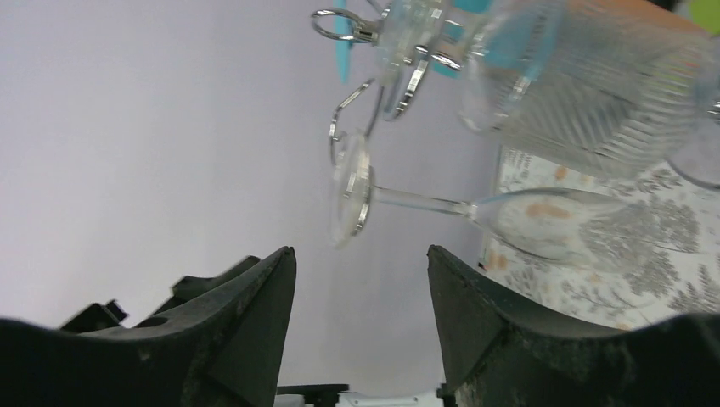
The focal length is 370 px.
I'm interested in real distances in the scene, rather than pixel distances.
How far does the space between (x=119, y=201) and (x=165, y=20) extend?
1.070 feet

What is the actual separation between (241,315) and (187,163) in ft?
2.159

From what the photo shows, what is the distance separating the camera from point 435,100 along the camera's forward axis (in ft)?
2.373

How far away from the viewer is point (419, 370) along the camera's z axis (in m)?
0.824

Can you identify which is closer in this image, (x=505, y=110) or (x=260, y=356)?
(x=260, y=356)

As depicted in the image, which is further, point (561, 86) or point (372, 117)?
point (372, 117)

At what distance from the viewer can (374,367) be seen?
802 mm

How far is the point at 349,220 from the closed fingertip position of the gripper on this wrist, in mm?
61

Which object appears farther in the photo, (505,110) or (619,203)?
(619,203)

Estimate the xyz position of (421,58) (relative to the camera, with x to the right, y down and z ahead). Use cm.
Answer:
(2.2, -5.7, 13.8)

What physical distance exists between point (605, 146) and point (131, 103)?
28.17 inches

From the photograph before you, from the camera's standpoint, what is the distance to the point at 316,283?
74.6 cm

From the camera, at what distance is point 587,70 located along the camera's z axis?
126 millimetres

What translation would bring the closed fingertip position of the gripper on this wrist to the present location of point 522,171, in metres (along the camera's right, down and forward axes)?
(0.265, -0.078, 0.457)

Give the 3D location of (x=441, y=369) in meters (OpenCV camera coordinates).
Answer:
(0.177, 0.369, 0.835)

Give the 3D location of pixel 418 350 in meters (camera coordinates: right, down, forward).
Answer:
(0.122, 0.318, 0.815)

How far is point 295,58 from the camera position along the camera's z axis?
0.666 metres

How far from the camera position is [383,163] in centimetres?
72.8

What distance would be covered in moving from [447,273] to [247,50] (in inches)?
25.79

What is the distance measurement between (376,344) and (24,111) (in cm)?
77.3

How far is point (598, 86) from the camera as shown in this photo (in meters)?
0.128

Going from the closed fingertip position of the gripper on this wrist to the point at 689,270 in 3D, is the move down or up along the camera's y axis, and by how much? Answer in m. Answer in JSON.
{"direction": "down", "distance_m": 0.040}

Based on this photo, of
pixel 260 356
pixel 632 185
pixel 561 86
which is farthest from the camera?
pixel 632 185

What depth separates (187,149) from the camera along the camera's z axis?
660 millimetres

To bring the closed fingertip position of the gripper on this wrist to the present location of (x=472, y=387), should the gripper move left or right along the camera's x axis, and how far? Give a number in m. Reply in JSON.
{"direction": "right", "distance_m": 0.027}

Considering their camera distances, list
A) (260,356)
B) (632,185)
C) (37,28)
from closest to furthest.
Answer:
(260,356), (632,185), (37,28)

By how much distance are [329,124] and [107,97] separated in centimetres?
38.3
